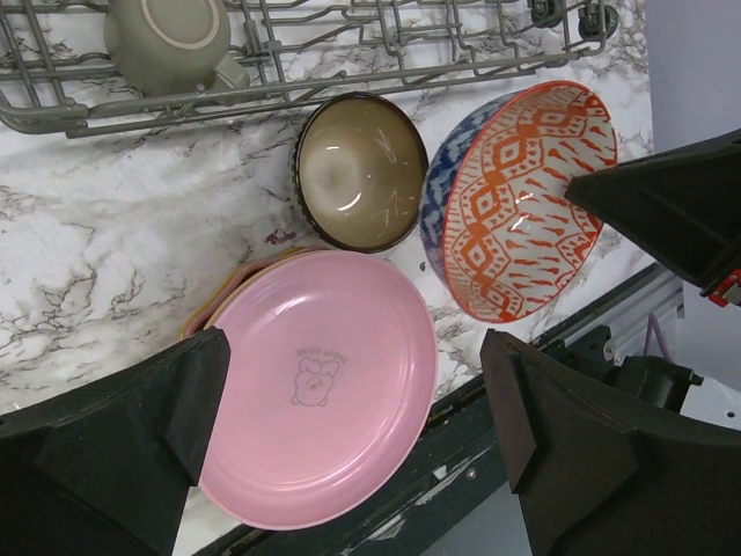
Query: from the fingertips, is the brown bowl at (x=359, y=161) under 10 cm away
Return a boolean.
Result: false
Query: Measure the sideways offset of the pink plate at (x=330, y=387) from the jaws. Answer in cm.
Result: 2.6 cm to the left
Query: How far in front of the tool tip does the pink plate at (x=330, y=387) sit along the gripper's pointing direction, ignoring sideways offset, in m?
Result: around 0.079 m
